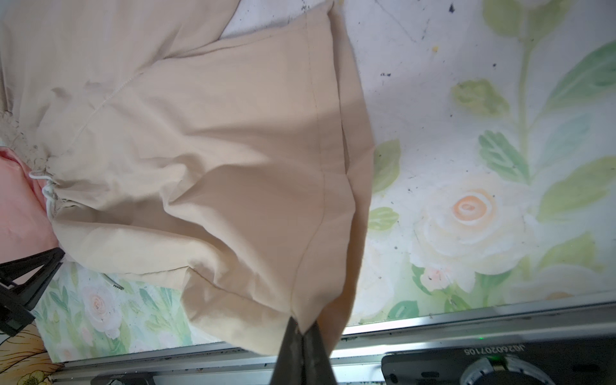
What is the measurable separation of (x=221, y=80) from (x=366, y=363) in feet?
1.08

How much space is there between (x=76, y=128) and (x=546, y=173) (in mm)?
542

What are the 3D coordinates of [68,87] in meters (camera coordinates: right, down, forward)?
(-0.330, -0.154, 0.305)

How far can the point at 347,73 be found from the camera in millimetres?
197

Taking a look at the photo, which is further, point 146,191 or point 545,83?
point 146,191

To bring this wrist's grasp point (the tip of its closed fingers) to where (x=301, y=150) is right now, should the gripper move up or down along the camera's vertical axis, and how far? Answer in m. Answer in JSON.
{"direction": "up", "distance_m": 0.099}

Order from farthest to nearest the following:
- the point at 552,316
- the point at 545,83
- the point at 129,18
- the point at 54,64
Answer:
the point at 54,64 > the point at 129,18 > the point at 552,316 > the point at 545,83

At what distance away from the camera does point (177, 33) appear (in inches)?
9.23

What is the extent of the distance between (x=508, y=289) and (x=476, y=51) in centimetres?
18.7

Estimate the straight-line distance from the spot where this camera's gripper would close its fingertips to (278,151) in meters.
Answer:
0.16

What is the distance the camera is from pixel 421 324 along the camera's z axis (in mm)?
226

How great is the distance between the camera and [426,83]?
180mm

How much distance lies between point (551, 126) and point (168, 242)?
0.36m

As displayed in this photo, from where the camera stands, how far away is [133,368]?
40.1 cm

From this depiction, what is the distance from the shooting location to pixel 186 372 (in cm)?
35.6

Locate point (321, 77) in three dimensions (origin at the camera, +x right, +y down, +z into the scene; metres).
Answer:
(0.018, -0.110, 0.202)

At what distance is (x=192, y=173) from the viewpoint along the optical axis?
0.26 metres

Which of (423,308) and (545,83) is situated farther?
(423,308)

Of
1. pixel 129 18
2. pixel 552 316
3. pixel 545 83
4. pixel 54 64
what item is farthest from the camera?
pixel 54 64

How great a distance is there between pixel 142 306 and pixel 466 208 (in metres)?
0.47

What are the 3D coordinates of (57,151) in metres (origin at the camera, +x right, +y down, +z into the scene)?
(-0.387, -0.078, 0.341)

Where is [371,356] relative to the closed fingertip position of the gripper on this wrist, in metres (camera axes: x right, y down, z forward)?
(0.077, 0.107, 0.142)

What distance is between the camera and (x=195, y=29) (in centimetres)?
23.1

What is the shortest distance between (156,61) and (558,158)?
1.273ft

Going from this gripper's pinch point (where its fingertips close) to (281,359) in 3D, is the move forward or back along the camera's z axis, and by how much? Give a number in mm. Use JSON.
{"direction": "back", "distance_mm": 26}

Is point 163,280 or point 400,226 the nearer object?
point 400,226

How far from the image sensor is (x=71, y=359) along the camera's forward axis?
1.613 feet
